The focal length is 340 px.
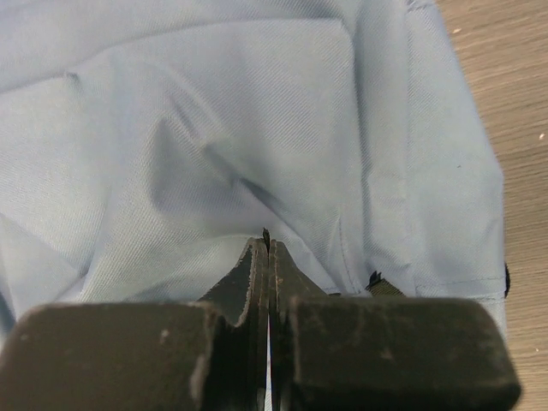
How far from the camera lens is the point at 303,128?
0.496ft

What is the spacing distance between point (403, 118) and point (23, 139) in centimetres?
18.4

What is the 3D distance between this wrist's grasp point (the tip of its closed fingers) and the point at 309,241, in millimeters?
32

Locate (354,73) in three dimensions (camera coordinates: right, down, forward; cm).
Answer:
(3.8, -6.4, 15.9)

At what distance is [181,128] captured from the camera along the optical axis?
14.1 centimetres

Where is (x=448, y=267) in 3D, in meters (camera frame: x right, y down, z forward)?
(0.100, 0.035, 0.192)

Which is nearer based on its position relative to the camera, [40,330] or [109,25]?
[40,330]

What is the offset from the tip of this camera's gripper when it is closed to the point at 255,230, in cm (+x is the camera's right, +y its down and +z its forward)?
(-0.6, -0.7, 1.4)

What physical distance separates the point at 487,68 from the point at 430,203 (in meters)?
0.111

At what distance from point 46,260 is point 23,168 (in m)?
0.057

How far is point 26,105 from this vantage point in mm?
155

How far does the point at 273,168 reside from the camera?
0.510ft

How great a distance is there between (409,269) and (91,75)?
19.0 cm

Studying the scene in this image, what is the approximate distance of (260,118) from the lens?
147 mm

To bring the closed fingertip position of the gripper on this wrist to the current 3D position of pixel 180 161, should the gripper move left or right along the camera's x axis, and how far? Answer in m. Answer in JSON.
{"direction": "left", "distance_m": 0.037}

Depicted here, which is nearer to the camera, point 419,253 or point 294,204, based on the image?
point 294,204

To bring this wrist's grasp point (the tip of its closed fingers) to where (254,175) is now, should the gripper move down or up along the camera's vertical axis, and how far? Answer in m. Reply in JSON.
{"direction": "up", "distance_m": 0.033}

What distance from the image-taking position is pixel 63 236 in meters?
0.167

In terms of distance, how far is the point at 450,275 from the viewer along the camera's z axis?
193mm

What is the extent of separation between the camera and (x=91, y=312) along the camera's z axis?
1.32 inches

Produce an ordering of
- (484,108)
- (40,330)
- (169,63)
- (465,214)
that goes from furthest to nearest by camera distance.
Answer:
1. (484,108)
2. (465,214)
3. (169,63)
4. (40,330)

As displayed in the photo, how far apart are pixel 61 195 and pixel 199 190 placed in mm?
70

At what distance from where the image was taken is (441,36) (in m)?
0.157

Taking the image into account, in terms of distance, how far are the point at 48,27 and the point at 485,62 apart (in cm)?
25.4

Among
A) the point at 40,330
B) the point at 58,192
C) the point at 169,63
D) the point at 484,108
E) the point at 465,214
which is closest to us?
the point at 40,330

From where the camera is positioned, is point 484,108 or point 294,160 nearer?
point 294,160

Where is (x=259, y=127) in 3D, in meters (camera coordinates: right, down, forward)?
(-0.007, -0.035, 0.148)
